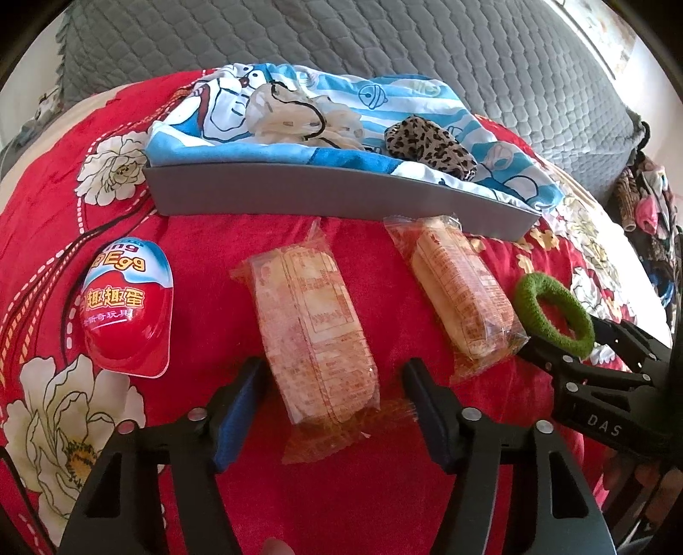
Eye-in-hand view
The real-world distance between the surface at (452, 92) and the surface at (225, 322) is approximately 37.1 centimetres.
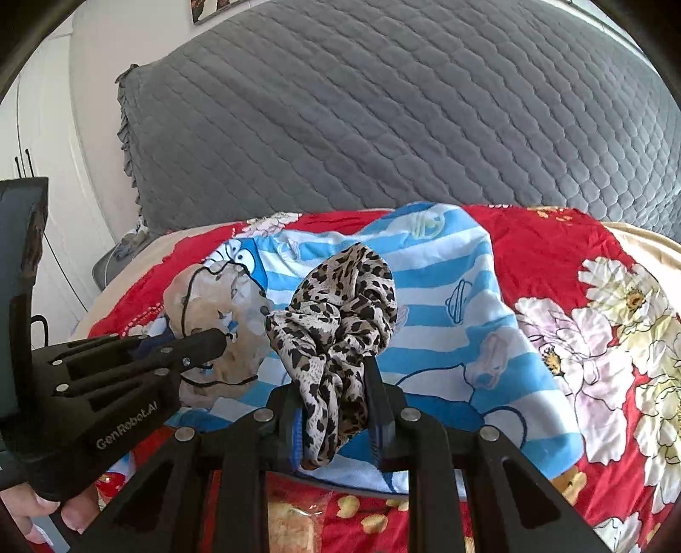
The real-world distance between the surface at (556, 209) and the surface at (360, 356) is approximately 41.4 centimetres.
